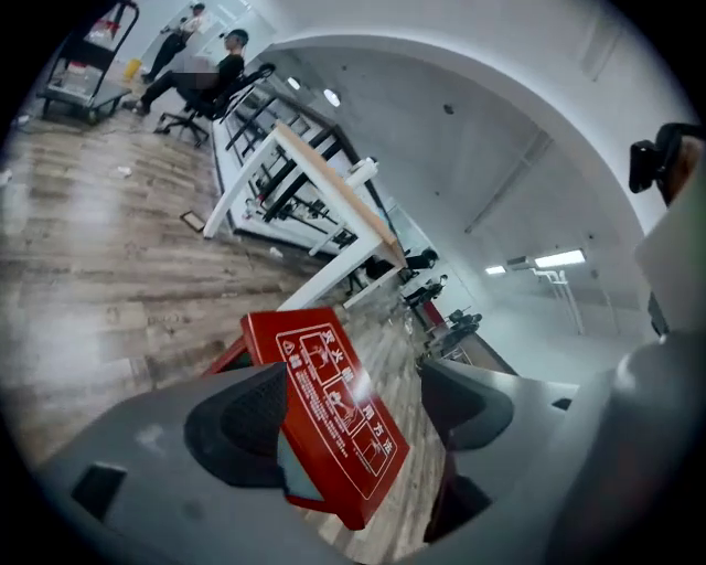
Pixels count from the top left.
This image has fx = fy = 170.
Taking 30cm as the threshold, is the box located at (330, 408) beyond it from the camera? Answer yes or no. no
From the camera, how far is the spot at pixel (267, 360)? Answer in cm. Around 19.4cm.
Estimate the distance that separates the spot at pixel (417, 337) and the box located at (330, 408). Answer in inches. About 158.9in.
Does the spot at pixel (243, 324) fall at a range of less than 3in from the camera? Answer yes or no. no
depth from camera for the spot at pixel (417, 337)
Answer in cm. Depth: 377.7cm.
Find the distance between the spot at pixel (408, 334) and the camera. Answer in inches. The depth is 126.5in.
